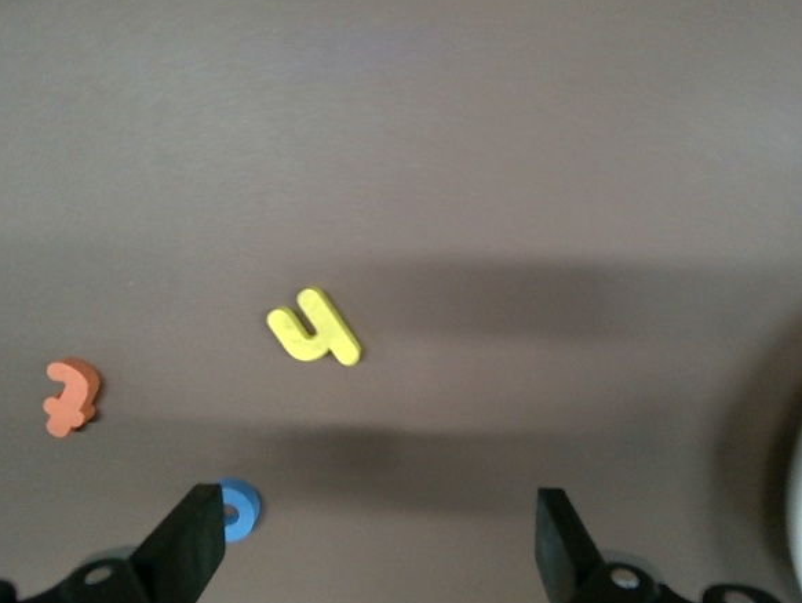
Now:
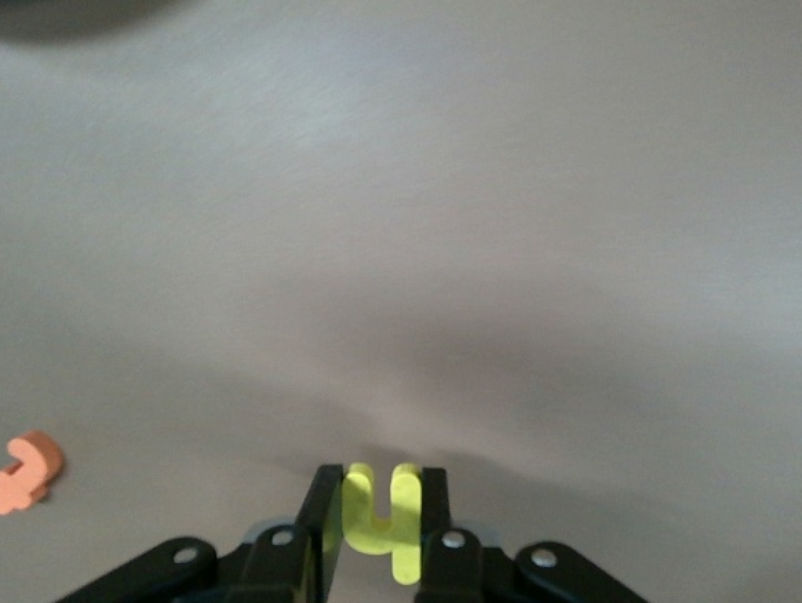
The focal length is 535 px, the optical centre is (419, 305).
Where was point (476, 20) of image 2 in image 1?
out of view
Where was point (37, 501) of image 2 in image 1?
[89, 420]
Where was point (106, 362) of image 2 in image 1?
[110, 275]
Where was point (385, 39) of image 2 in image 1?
out of view
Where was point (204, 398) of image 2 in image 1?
[205, 281]
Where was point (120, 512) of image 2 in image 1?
[164, 410]
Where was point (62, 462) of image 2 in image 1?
[101, 381]
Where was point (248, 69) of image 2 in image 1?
out of view
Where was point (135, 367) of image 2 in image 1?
[137, 272]
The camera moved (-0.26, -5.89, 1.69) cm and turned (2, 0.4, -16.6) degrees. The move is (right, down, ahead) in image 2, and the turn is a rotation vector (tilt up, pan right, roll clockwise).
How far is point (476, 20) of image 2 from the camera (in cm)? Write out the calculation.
Same point in image 1: out of view, so can't triangulate
Depth ≈ 16.8 cm
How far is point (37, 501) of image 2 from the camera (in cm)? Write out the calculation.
Same point in image 1: (89, 420)
Lens distortion: small
Without the rotation = (89, 420) rotated by (-2, -0.4, 16.6) degrees = (60, 339)
Shift in y = 339 - 501 = -162 px
Pixels from centre = 339 - 305 = 34 px
Depth = (focal length × move down - pixels from centre × move ahead) / shift = (535 × (-5.89) - 34 × 1.69) / (-162) = (-3151.15 - 57.46) / (-162) = -3208.61 / (-162) = 19.8 cm
